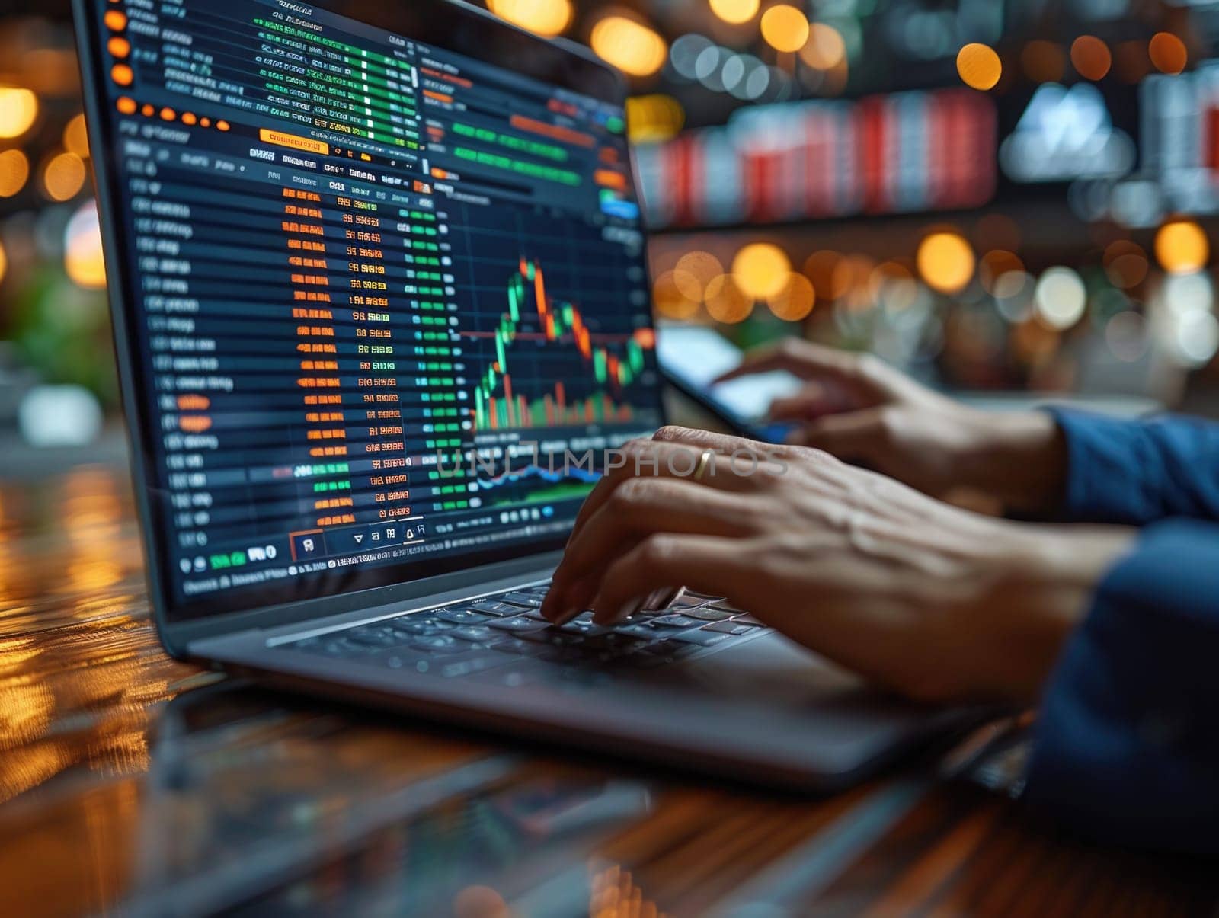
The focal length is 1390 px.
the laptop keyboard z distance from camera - 0.550 metres.
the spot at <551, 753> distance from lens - 0.464 metres.
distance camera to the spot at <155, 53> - 0.559 metres.
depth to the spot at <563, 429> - 0.755 metres.
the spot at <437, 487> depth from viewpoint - 0.653 metres.
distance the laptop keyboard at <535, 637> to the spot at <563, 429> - 0.222 metres.
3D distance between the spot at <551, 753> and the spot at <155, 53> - 0.323 metres.
